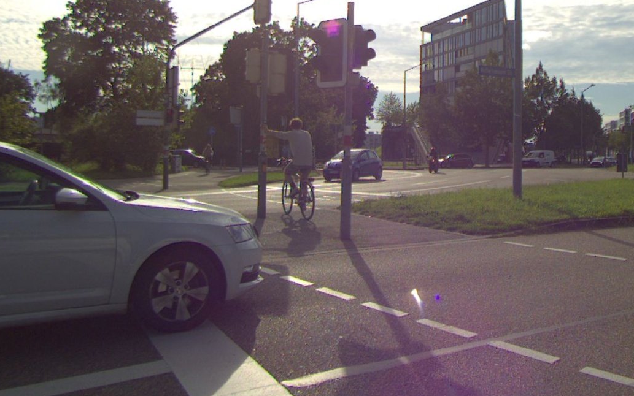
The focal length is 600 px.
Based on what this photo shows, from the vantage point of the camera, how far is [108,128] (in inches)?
1284

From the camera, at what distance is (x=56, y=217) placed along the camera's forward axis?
14.5 feet

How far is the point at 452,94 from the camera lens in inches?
2741

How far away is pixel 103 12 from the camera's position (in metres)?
67.9

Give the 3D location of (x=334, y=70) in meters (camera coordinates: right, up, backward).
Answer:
(0.27, 1.83, -8.93)

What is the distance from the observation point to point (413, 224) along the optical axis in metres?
10.3

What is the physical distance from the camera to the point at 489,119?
66206 mm

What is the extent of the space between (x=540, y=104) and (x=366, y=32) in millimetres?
68217

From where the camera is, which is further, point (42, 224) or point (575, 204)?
point (575, 204)

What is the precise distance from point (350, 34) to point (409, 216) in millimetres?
3728

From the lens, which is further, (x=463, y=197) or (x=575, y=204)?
(x=463, y=197)

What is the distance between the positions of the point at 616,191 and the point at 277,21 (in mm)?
61127

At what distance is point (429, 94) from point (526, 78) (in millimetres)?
17252

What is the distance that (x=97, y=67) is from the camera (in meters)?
68.1

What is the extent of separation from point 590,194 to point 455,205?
12.9 ft

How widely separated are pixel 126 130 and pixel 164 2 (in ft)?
150

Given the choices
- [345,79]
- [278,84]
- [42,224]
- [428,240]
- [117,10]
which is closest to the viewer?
[42,224]

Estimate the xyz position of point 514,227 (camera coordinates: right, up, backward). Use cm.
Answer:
(326, -47, -976)

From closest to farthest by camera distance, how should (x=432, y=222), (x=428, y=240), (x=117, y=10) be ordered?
(x=428, y=240), (x=432, y=222), (x=117, y=10)

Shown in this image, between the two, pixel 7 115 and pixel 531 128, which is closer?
pixel 7 115

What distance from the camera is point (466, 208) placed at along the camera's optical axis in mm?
11365

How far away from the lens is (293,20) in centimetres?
6725

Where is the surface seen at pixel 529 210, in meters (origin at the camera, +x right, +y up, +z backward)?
(3.76, -0.23, -10.36)
